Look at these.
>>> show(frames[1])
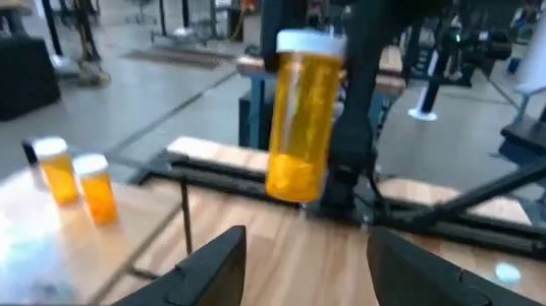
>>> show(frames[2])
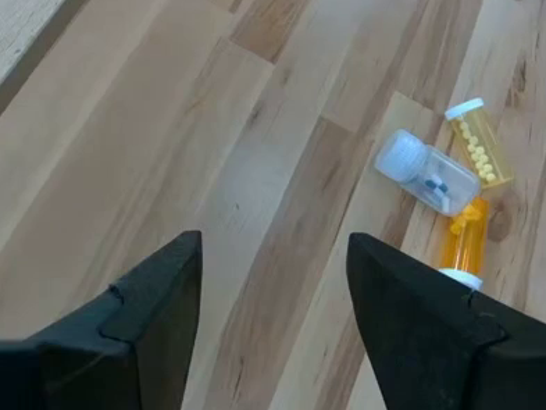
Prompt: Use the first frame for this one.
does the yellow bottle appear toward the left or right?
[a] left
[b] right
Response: a

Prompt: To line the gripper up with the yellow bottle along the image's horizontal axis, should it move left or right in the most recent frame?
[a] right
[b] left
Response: a

